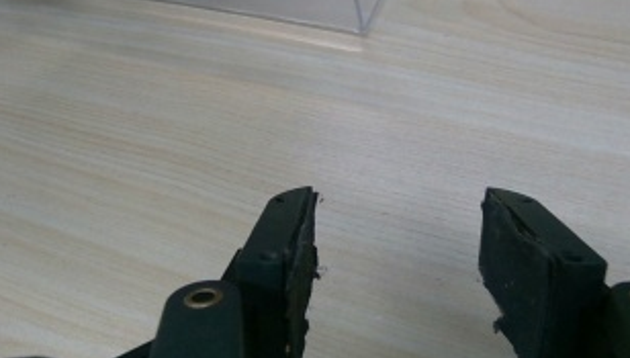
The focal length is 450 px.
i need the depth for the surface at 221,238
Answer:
about 16.3 centimeters
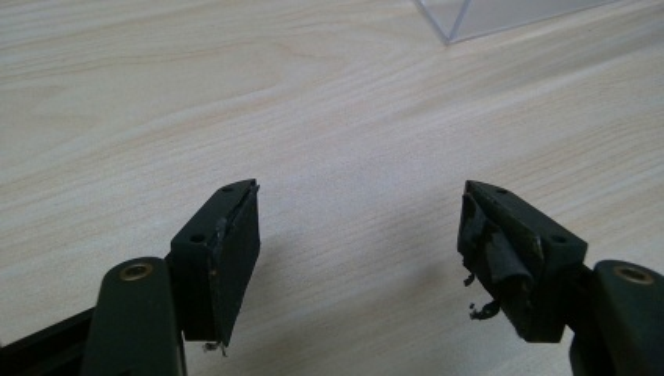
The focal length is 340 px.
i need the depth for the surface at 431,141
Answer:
about 14.9 centimeters
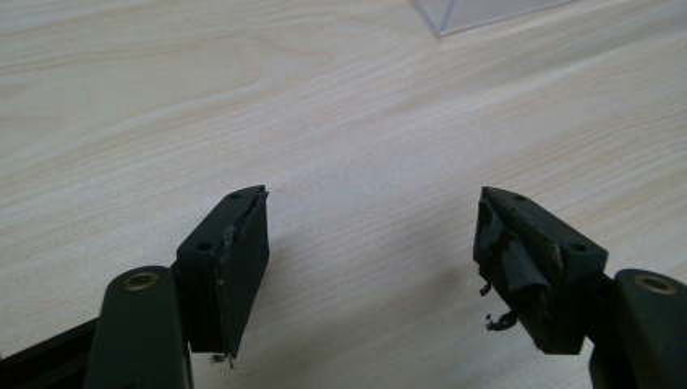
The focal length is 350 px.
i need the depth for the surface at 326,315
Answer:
about 11.9 centimeters
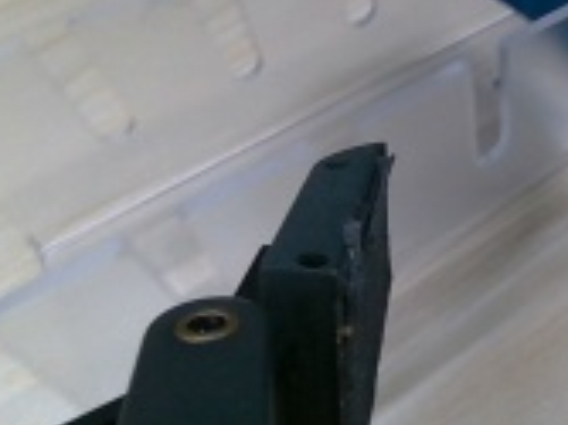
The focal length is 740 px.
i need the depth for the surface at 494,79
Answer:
about 16.8 centimeters
